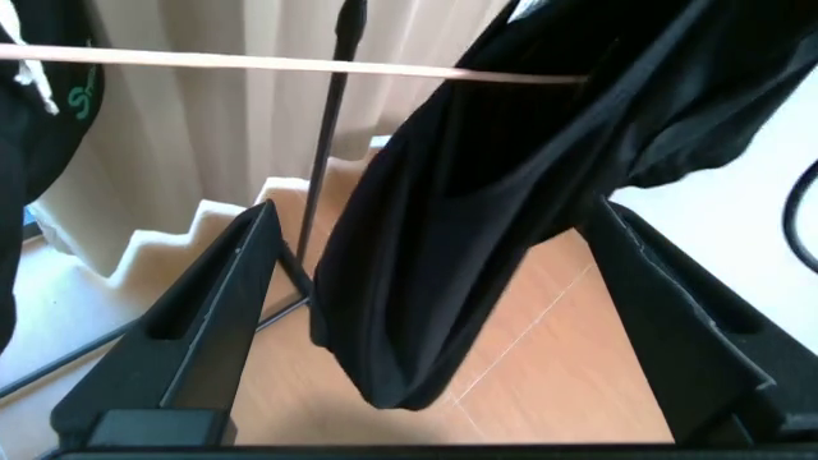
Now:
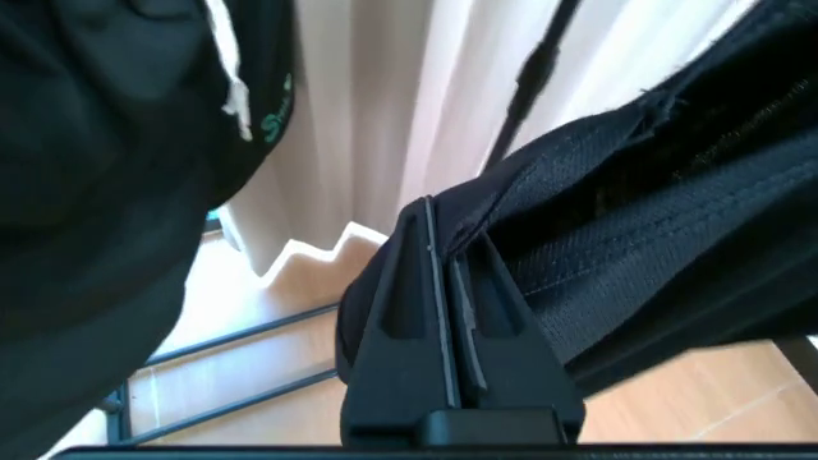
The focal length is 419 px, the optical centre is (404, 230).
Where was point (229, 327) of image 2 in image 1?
[81, 340]
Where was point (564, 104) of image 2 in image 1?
[392, 51]
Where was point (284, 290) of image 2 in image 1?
[139, 285]
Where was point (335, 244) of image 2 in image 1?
[190, 226]
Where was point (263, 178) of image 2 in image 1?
[83, 165]
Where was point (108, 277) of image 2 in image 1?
out of view
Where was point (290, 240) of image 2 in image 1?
[136, 231]
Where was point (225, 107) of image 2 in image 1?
[19, 77]
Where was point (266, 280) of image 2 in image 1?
[114, 279]
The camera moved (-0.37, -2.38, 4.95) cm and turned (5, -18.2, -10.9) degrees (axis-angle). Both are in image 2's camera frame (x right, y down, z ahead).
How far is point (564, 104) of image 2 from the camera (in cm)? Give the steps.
Same point in image 1: (392, 51)
Lens distortion: small
Without the rotation = (392, 51) rotated by (-5, 18.2, 10.9) degrees = (558, 98)
Parallax in x = 558 - 564 = -6 px, too small to triangulate
Depth ≈ 99.4 cm
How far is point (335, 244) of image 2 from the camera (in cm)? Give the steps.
Same point in image 1: (190, 226)
Lens distortion: small
Without the rotation = (190, 226) rotated by (-5, 18.2, 10.9) degrees = (339, 237)
Parallax in y = 237 - 244 = -7 px, too small to triangulate
Depth ≈ 120.3 cm
